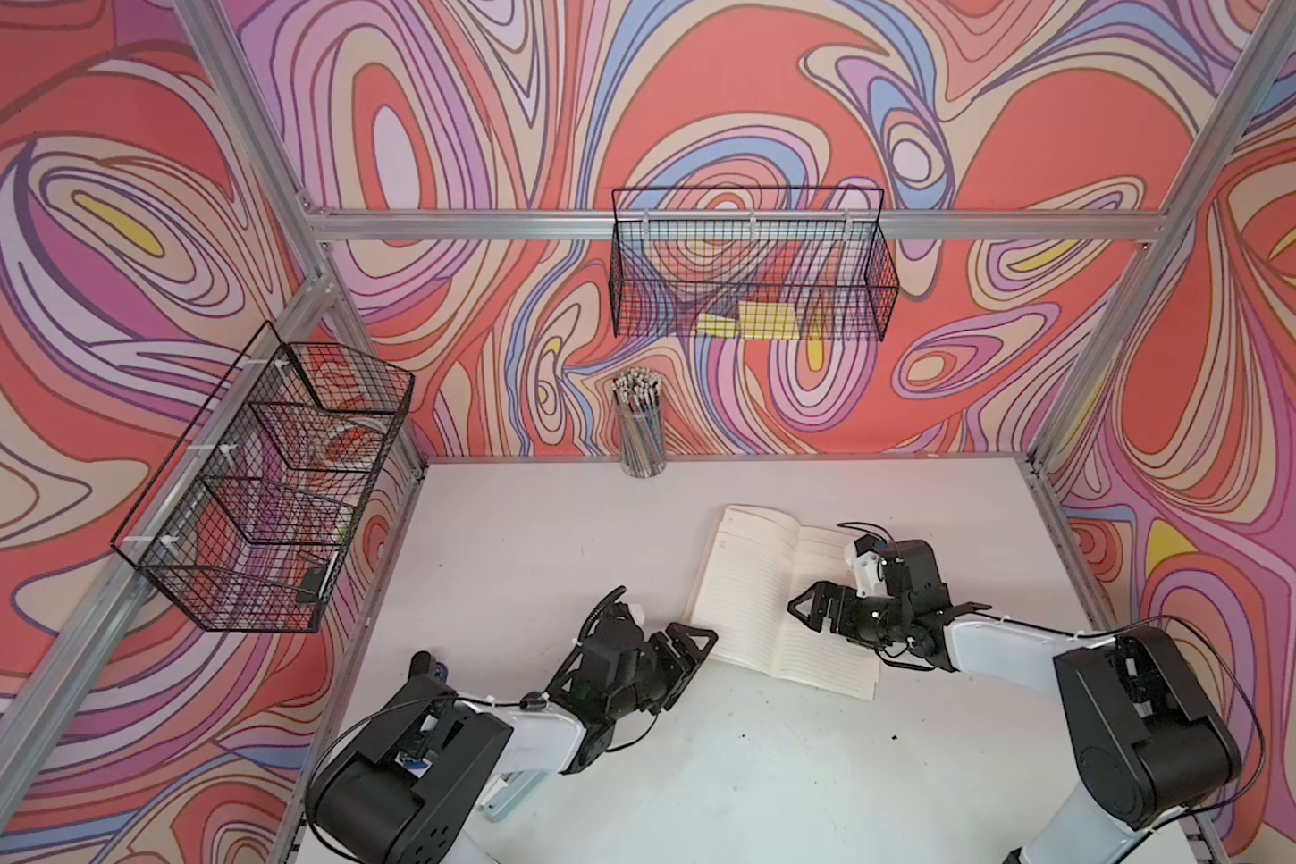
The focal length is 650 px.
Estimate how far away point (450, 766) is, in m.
0.47
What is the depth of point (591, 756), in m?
0.69
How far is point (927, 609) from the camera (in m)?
0.77
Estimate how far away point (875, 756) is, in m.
0.88
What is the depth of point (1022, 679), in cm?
59.8
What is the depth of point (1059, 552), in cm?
111.6
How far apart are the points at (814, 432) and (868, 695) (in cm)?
51.4
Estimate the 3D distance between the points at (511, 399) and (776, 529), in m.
0.52
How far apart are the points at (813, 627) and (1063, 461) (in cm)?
67.9
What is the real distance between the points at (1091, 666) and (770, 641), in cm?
49.7
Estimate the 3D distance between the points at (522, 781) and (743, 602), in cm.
38.5
